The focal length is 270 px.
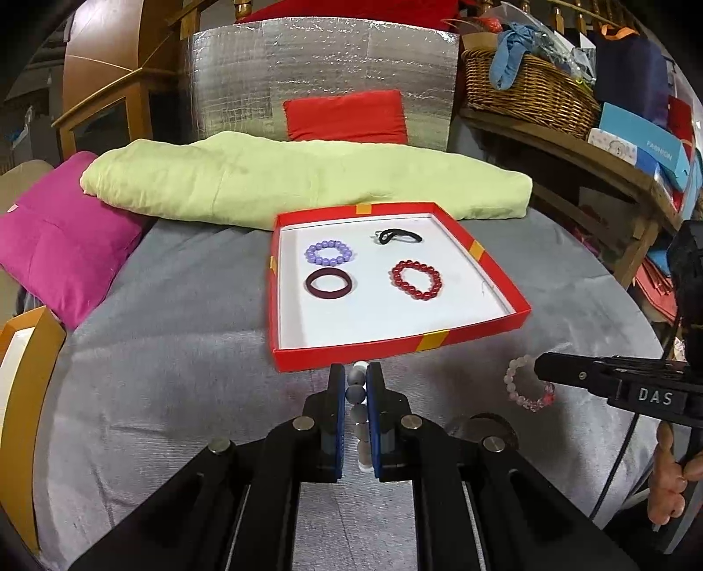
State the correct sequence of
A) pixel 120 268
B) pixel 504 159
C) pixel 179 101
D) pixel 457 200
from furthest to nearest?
1. pixel 504 159
2. pixel 179 101
3. pixel 457 200
4. pixel 120 268

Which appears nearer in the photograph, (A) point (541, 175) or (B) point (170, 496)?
(B) point (170, 496)

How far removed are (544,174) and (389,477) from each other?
114.9 centimetres

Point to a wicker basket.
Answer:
(527, 92)

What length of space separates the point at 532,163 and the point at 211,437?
4.080 ft

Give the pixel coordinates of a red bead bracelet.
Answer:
(416, 280)

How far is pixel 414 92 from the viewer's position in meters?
0.75

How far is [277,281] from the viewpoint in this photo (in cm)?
29.3

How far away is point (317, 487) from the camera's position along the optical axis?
15.3 cm

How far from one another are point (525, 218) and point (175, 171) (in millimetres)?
713

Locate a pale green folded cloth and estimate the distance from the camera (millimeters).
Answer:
[308,180], 397 millimeters

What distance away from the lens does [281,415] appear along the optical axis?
0.19 meters

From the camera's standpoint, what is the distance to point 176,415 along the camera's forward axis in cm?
18.1

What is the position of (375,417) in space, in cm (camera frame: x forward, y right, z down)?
(8.3, 0.8, 3.8)

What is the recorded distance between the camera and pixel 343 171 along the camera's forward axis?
427 millimetres

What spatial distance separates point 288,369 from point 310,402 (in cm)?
13.6

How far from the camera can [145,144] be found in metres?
0.33

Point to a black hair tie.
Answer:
[393,233]

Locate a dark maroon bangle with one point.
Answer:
(330, 284)

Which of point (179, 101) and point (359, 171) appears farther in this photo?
point (179, 101)

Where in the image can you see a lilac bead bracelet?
[330, 254]

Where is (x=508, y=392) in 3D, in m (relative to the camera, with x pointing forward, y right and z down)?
(0.205, 0.143, 0.082)

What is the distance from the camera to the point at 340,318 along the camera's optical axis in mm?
268
